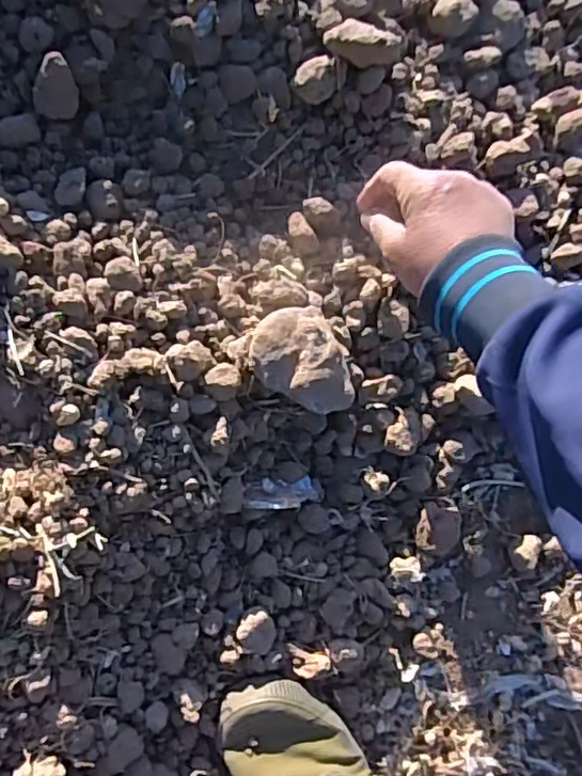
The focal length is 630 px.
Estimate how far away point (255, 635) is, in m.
0.472
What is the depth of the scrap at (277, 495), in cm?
47.9
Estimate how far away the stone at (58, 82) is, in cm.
43.2
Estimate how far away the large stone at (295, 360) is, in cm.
44.9
